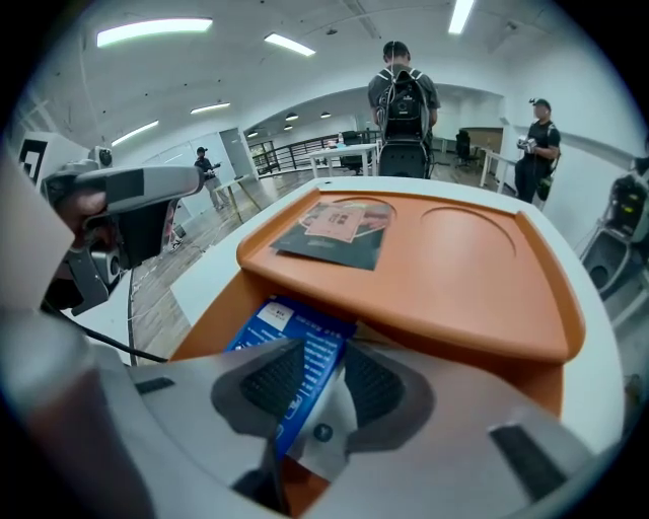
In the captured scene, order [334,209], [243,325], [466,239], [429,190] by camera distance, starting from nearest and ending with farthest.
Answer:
[466,239]
[243,325]
[334,209]
[429,190]

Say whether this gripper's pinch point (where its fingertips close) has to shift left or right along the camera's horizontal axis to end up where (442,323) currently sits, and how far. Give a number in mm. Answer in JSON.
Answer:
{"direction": "right", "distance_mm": 58}

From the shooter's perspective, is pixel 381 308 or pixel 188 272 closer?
pixel 381 308

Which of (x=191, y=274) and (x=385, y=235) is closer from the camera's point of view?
(x=385, y=235)

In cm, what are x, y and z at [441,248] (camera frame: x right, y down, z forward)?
(7.5, -0.9, 8.6)

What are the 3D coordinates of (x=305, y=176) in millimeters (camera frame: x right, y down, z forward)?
(-588, -2418, 3946)

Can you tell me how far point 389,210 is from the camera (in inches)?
5.17

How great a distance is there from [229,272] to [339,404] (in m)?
0.237

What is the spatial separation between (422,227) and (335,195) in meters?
0.114

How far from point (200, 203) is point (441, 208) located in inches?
228.57

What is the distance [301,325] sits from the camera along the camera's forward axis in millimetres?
118

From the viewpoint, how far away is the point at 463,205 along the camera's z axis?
0.115m

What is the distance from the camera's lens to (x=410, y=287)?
0.072 meters

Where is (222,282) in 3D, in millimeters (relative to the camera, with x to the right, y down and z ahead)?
(-163, 30, 212)

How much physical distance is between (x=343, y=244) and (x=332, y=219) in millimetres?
39

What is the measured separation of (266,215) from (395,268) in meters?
0.374

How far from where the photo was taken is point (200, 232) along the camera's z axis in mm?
2661

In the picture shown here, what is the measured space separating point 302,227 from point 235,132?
6587mm

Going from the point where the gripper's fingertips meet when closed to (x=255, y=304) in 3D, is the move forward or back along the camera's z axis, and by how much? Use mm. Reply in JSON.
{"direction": "forward", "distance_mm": 26}

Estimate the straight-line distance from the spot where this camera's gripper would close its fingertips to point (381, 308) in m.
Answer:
0.060

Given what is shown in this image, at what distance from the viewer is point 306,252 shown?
10.3 cm

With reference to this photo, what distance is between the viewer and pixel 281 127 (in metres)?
4.016

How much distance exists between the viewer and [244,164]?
4.535 meters

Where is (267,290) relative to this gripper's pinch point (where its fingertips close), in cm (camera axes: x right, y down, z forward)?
(-5.0, -2.7, 3.3)

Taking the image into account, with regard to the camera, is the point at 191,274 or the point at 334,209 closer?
the point at 334,209

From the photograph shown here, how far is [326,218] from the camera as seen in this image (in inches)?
5.32

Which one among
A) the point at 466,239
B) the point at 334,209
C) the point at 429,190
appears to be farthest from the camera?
the point at 429,190
